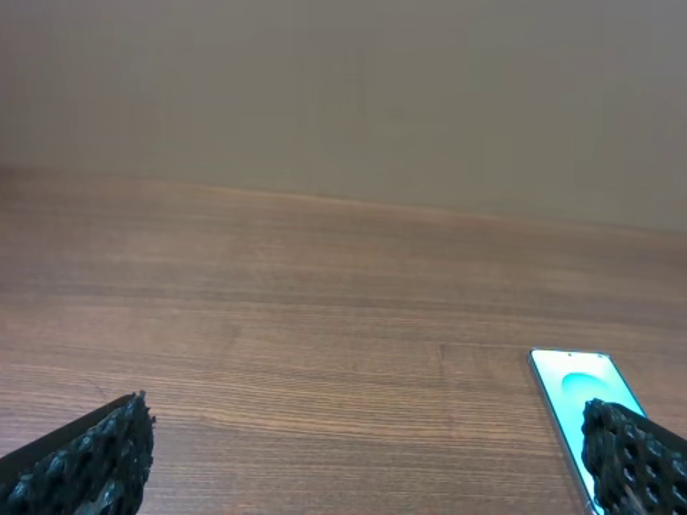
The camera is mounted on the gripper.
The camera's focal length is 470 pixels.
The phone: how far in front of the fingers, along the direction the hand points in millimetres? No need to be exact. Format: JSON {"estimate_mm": 214}
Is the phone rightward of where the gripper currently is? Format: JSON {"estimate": true}
